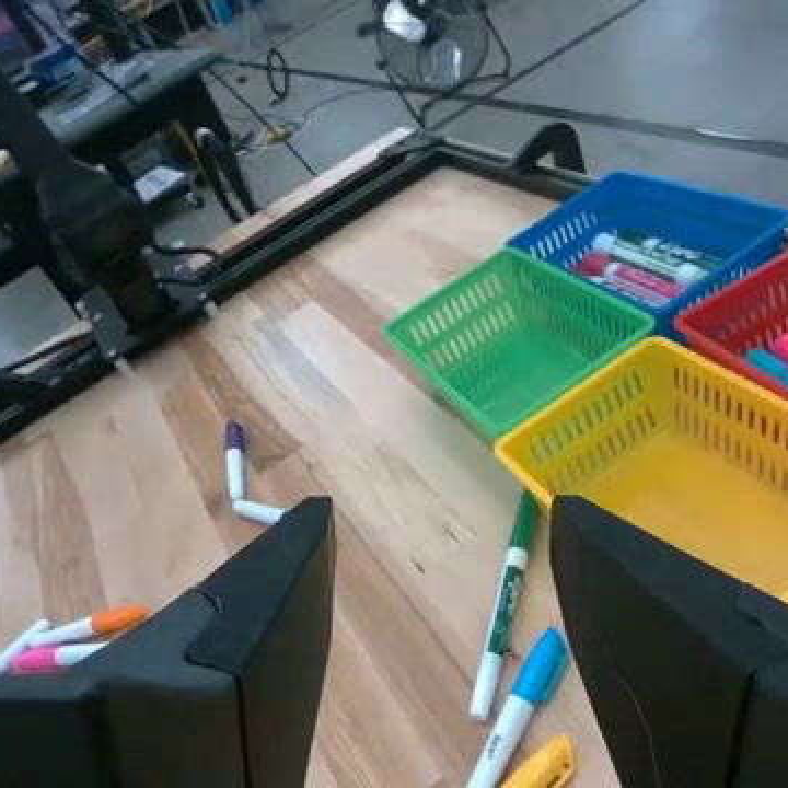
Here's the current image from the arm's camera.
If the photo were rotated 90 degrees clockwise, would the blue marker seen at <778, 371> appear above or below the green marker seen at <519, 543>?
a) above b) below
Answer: b)
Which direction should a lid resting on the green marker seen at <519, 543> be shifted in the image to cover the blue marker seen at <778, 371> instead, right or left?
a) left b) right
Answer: b)
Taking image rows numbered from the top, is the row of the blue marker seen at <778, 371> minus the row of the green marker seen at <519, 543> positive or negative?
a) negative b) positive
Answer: a)
